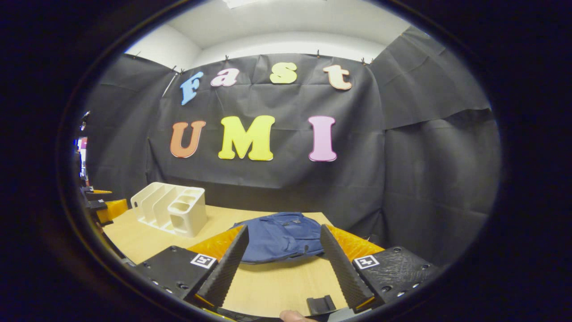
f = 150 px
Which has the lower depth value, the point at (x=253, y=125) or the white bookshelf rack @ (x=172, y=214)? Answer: The white bookshelf rack @ (x=172, y=214)
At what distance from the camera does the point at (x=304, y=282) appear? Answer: About 12.0 inches
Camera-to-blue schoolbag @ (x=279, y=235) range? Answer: About 15.8 inches
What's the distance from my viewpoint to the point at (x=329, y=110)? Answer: About 30.4 inches
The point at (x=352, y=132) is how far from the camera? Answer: About 30.5 inches
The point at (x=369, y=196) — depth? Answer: About 30.6 inches
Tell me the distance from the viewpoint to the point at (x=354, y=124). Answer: About 30.1 inches
